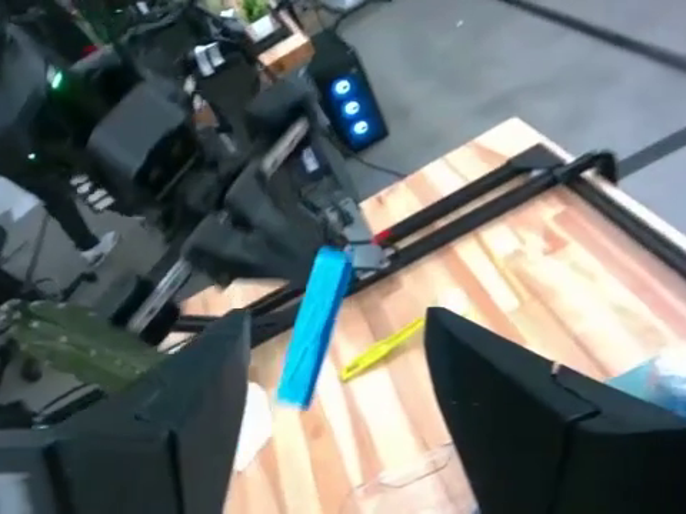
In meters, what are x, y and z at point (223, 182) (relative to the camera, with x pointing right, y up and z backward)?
(-0.073, 0.046, -0.277)

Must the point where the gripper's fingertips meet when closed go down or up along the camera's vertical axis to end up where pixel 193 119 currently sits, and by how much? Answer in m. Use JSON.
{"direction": "up", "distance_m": 0.094}

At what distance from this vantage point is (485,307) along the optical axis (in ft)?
2.085

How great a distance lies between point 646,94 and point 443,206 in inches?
66.70

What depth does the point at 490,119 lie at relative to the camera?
224.5cm

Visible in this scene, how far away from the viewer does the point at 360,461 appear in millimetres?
566

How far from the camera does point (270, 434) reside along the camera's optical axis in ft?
2.086

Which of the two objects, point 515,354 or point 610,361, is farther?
point 610,361

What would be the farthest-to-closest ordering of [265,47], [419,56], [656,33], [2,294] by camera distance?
[419,56] > [656,33] > [265,47] > [2,294]

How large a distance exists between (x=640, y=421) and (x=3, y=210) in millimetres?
4207

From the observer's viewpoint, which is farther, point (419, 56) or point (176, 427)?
point (419, 56)

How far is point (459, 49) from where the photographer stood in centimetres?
276.4

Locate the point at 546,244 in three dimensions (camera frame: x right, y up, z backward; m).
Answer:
(0.279, 0.017, -0.661)

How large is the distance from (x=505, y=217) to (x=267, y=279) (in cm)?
53.6

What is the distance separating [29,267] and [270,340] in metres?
3.099

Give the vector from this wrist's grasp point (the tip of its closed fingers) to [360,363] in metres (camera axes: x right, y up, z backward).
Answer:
(0.022, -0.128, -0.534)

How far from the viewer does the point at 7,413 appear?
0.712 meters

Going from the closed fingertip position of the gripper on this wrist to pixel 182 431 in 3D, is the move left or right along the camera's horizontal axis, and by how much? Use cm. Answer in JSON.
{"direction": "left", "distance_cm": 2.2}

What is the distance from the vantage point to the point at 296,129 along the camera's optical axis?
1.002ft

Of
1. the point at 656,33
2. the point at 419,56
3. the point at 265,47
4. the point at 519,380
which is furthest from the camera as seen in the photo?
the point at 419,56

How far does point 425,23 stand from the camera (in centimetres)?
315.7

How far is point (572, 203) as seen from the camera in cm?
68.8

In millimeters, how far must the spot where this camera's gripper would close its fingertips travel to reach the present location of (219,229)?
170

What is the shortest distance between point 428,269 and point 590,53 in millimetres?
2110

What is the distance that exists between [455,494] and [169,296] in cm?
39.5

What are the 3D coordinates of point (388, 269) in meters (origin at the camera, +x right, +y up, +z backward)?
(0.068, -0.019, -0.722)

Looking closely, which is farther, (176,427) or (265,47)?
(265,47)
